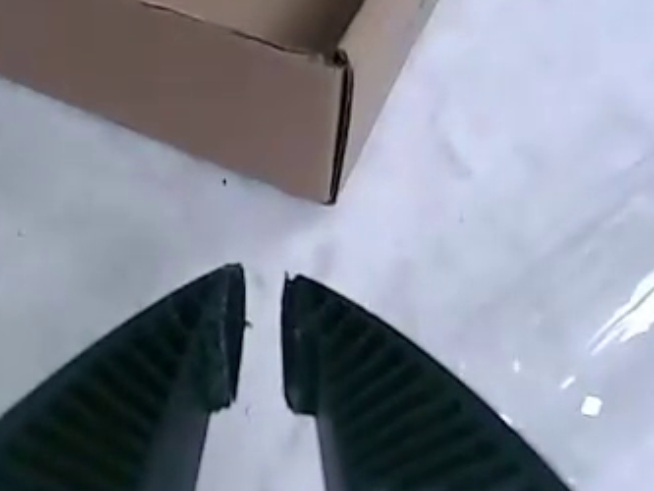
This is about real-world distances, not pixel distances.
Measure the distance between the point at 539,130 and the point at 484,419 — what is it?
130 mm

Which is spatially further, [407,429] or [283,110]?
[283,110]

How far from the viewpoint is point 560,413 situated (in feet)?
0.615

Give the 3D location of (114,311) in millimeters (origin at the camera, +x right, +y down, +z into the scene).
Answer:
(-45, 14, 189)

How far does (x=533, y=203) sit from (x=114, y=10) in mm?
105

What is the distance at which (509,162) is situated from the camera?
21.4 cm

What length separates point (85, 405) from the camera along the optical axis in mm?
103

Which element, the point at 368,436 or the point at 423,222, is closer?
the point at 368,436

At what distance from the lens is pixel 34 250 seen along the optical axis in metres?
0.194

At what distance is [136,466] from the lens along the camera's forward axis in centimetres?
9.4

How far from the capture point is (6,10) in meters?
0.186

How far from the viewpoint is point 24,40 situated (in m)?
0.194

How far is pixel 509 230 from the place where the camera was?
206 mm

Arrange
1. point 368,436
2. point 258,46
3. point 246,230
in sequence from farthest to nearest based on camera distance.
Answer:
1. point 246,230
2. point 258,46
3. point 368,436

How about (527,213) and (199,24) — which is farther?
(527,213)

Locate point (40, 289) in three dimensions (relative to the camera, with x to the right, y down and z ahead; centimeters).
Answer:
(-6.2, 0.9, 19.0)

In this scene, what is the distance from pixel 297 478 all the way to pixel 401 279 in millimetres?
48

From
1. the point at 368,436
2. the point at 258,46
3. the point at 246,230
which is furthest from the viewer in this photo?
the point at 246,230

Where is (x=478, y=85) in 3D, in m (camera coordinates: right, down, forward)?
(0.039, -0.041, 0.224)

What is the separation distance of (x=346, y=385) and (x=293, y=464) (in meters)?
0.072

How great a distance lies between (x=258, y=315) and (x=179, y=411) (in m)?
0.085

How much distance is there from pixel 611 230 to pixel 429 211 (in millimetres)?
42

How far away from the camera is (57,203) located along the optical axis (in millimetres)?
199
